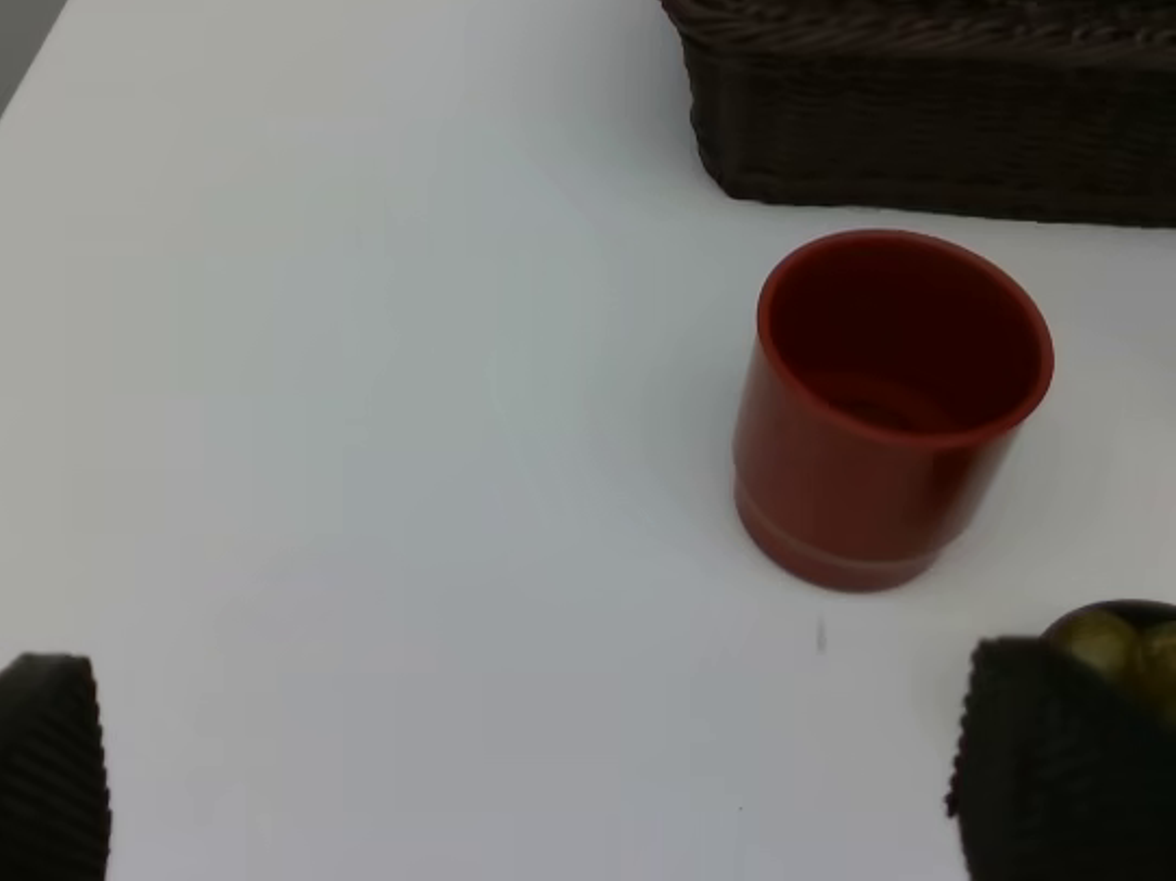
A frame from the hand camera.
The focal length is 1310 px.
Measured along its longest side, the cup seen at (903, 359) is about 11cm.
The estimated width of the cup seen at (903, 359) is 7cm.
The cup seen at (903, 359) sits 42cm from the camera.
